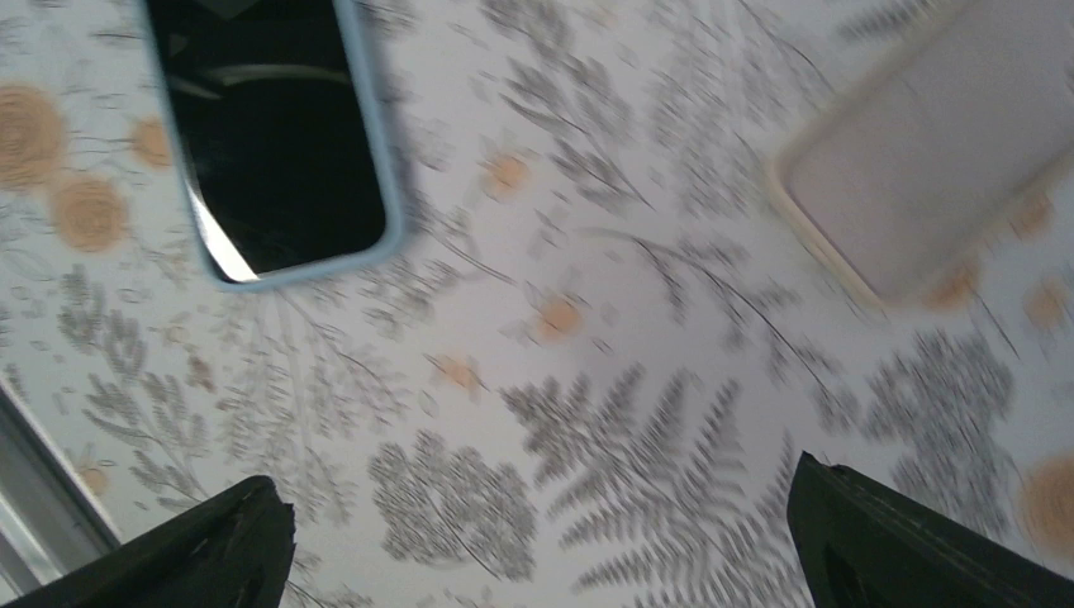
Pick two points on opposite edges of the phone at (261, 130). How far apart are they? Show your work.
Real size ≈ 8.3 cm
Edge pixels: (174, 152), (388, 100)
Size in pixels = sqrt((388 - 174)^2 + (152 - 100)^2) = 220 px
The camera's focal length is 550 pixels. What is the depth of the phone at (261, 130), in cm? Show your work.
Depth = focal length * real size / size in pixels = 550 * 8.3 / 220 = 20.8 cm
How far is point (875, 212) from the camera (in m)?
0.20
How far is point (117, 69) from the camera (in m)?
0.21
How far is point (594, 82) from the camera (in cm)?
20.4
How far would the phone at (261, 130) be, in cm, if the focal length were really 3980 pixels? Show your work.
Depth = focal length * real size / size in pixels = 3980 * 8.3 / 220 = 150.2 cm
